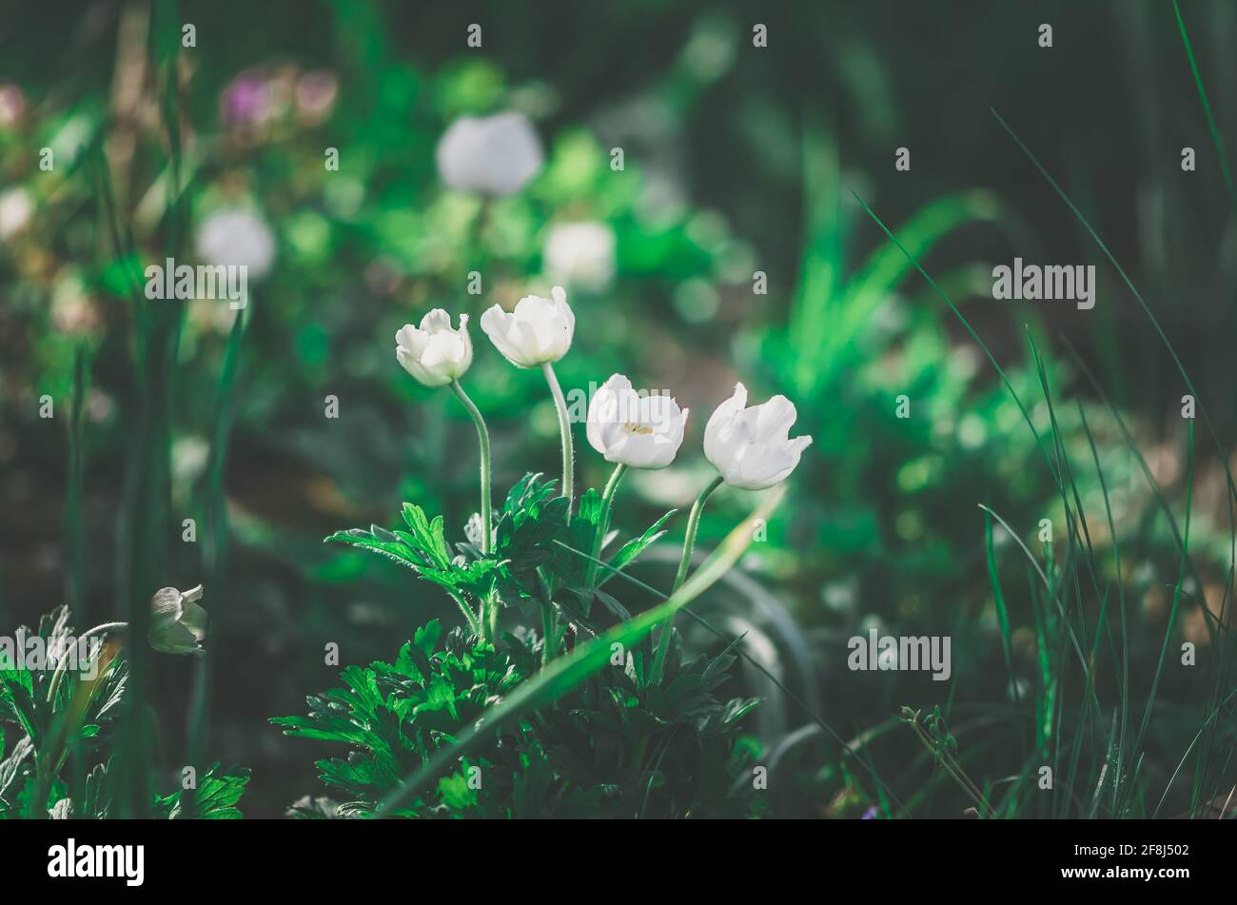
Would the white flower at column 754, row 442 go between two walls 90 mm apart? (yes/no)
Yes.
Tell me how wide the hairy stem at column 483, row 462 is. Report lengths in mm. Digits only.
3
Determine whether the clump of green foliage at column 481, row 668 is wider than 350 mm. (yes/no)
No.
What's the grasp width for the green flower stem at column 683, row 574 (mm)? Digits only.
3
